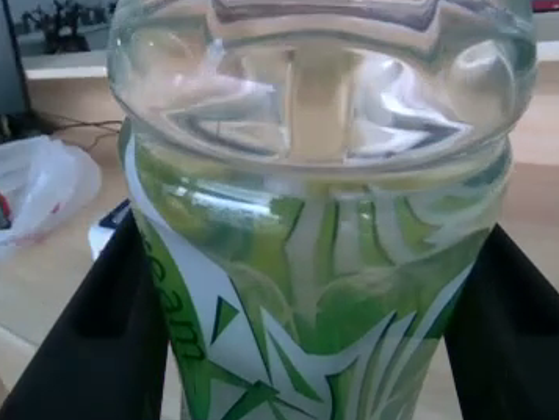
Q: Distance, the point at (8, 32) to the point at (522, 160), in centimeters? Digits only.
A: 95.9
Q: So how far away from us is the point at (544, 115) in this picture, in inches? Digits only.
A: 21.1
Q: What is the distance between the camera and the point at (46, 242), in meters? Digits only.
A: 0.681
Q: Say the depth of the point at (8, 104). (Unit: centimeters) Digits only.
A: 105.5
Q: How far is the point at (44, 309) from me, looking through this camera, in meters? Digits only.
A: 0.533
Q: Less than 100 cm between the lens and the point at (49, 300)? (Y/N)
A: Y.
